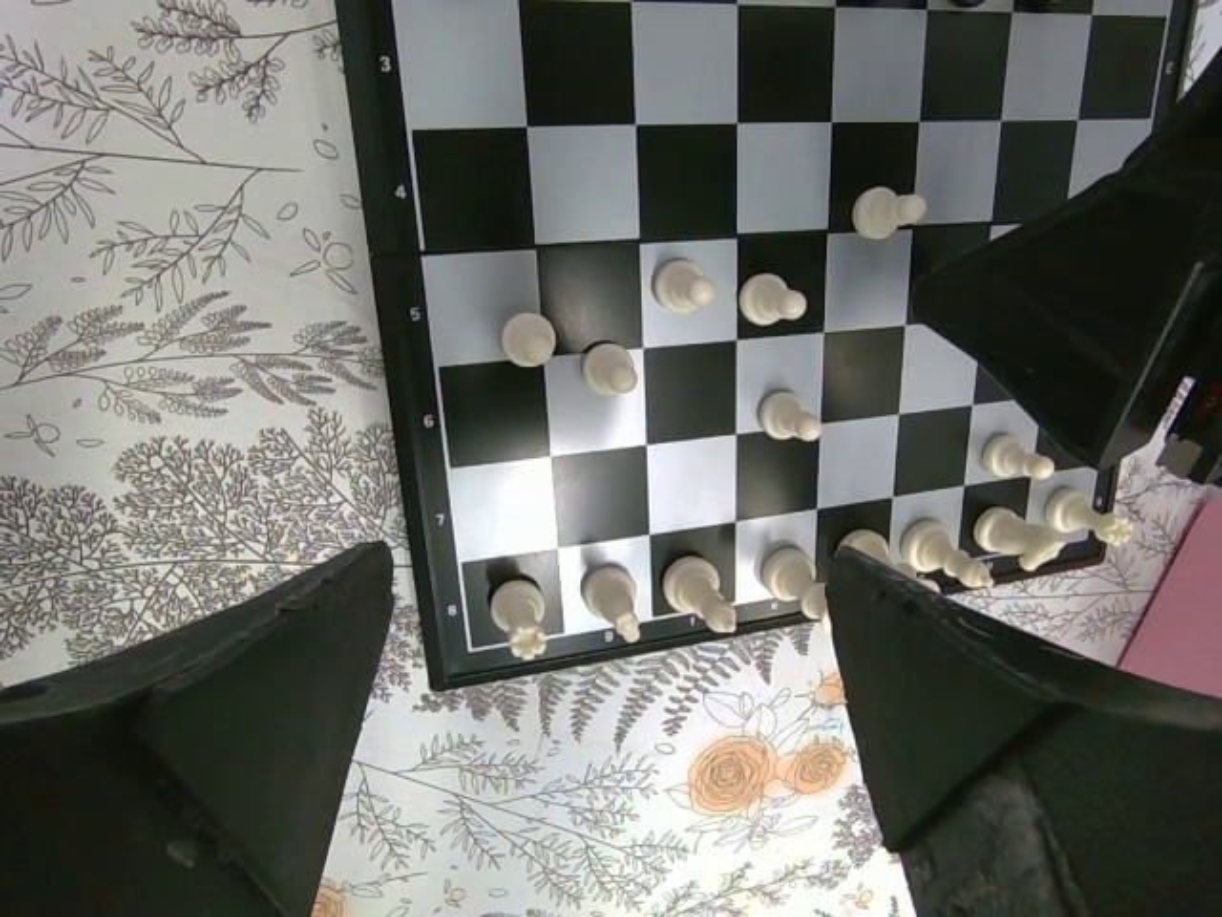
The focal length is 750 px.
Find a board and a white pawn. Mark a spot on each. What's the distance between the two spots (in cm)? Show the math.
Board: at (554, 148), depth ≈ 21.0 cm
White pawn: at (881, 211), depth ≈ 23.3 cm
Gap across the image ≈ 10.1 cm
Depth gap = 23.3 - 21.0 = 2.3 cm
Straight-line distance = √(gap across the image² + depth gap²) = √(10.1² + 2.3²) = 10.4 cm
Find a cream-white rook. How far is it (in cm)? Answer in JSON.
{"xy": [690, 581], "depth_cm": 25.2}
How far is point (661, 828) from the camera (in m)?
0.31
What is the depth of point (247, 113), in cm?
20.3
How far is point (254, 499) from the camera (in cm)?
23.3
